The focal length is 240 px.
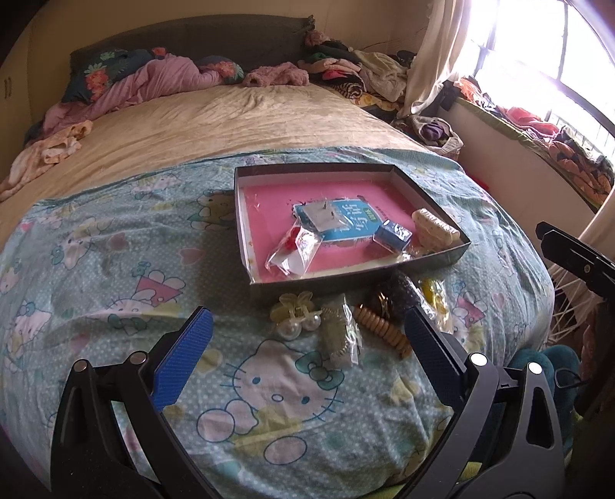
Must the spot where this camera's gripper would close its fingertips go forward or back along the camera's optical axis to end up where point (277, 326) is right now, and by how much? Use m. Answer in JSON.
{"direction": "forward", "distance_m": 0.071}

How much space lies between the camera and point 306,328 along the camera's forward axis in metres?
0.210

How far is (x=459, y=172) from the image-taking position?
57.0cm

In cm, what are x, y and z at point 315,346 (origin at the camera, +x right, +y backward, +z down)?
(0.7, -20.5, 9.4)

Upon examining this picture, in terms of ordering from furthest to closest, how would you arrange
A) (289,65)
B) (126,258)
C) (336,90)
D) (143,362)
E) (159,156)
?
(336,90) → (289,65) → (159,156) → (126,258) → (143,362)

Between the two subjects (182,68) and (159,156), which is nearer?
(159,156)

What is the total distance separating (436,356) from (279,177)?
0.354 meters

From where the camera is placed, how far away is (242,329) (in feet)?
0.659

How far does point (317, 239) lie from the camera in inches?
11.44

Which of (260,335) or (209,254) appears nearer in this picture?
(260,335)

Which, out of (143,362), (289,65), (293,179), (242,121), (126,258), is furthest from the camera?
(289,65)

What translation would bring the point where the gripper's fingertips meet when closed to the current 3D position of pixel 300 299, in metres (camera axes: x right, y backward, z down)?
(-0.006, -0.084, 0.015)

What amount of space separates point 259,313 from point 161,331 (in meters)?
0.099

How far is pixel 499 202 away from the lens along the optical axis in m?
1.309

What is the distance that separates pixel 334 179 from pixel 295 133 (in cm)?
27.7

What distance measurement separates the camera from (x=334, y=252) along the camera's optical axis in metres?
0.289

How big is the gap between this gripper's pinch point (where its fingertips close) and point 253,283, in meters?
0.082

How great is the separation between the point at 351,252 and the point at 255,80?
4.423 ft

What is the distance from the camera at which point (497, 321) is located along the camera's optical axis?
23.9 centimetres

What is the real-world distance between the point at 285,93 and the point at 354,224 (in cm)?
104.5

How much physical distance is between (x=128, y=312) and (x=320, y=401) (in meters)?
0.194

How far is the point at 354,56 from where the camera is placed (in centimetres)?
145.5

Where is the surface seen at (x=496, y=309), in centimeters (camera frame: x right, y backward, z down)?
(27.2, -25.0, 9.3)

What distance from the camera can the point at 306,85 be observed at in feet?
4.146

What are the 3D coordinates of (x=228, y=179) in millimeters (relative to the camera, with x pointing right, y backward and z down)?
(-137, -382, -114)

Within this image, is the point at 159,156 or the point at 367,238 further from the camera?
the point at 159,156

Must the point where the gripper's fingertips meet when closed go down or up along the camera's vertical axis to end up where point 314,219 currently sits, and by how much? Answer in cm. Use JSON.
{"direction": "up", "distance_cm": 6.9}
